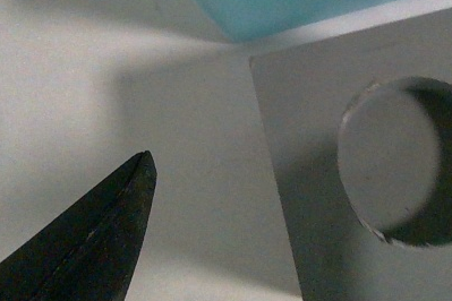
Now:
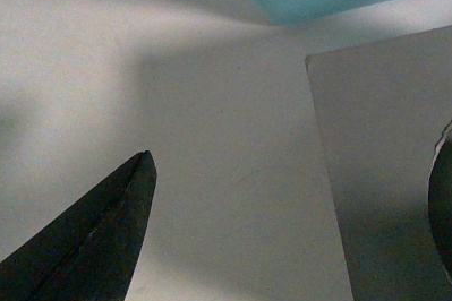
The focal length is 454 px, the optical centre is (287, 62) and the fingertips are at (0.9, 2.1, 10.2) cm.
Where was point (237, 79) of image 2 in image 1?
[201, 88]
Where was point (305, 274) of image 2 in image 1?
[262, 247]
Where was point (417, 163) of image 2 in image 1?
[330, 131]
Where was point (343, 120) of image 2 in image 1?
[276, 102]
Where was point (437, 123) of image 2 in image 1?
[343, 101]
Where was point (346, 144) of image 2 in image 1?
[279, 120]
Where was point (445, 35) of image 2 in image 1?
[349, 38]
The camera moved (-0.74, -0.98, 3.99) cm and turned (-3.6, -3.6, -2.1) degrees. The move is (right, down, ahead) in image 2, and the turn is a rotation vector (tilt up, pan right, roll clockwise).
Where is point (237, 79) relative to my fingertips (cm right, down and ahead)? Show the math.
In image 1: (201, 88)
Lens distortion: small
Corrected for the turn = (201, 88) rotated by (3.6, 3.6, 2.1) degrees = (230, 57)
Disparity in y = 57 − 79 = -22 px
Pixels from centre = 57 − 62 = -5 px
Depth = (focal length × move down − pixels from centre × move ahead) ÷ disparity = (454 × (-0.98) − (-5) × 3.99) ÷ (-22) = (-444.92 − (-19.95)) ÷ (-22) = -424.97 ÷ (-22) = 19.3 cm
Right of the camera = (x − centre x) × depth ÷ focal length = (237 − 287) × 19.3 ÷ 454 = -2.1 cm
Down from the camera = (y − centre y) × depth ÷ focal length = (79 − 62) × 19.3 ÷ 454 = 0.7 cm
Offset = (right, down, depth) − fingertips = (-2.1, 0.7, 19.3) − (0.9, 2.1, 10.2) = (-3.0, -1.4, 9.1) cm
Is that point where the fingertips would close? no
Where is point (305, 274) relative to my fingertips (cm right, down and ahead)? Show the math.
In image 1: (262, 247)
Lens distortion: small
Corrected for the turn = (262, 247) rotated by (3.6, 3.6, 2.1) degrees = (285, 214)
Disparity in y = 214 − 274 = -60 px
Pixels from centre = 214 − 62 = 152 px
Depth = (focal length × move down − pixels from centre × move ahead) ÷ disparity = (454 × (-0.98) − 152 × 3.99) ÷ (-60) = (-444.92 − 606.48) ÷ (-60) = -1051.4 ÷ (-60) = 17.5 cm
Right of the camera = (x − centre x) × depth ÷ focal length = (305 − 287) × 17.5 ÷ 454 = 0.7 cm
Down from the camera = (y − centre y) × depth ÷ focal length = (274 − 62) × 17.5 ÷ 454 = 8.2 cm
Offset = (right, down, depth) − fingertips = (0.7, 8.2, 17.5) − (0.9, 2.1, 10.2) = (-0.2, 6.1, 7.3) cm
Is that point where the fingertips would close? no
